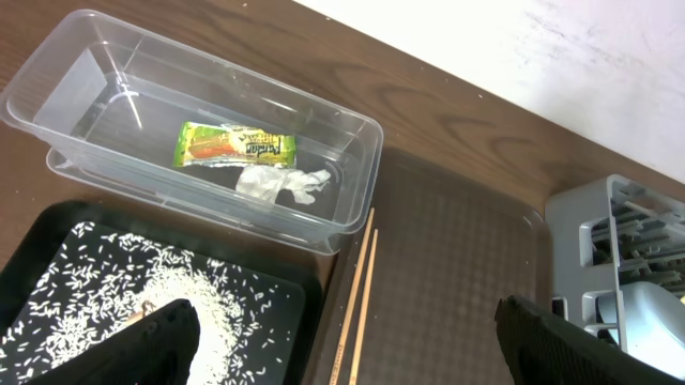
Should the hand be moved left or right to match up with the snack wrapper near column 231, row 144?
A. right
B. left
B
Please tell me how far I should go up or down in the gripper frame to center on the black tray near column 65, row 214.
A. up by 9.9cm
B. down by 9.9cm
B
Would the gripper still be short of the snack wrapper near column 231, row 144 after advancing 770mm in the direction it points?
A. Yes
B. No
B
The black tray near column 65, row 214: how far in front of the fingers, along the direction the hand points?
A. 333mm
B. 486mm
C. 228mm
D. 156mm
C
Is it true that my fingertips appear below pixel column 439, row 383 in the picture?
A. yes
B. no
B
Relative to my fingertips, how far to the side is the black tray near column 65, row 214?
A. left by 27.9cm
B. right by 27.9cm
A
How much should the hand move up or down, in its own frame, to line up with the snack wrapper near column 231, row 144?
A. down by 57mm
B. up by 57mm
A
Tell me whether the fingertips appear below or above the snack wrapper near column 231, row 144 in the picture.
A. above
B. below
B
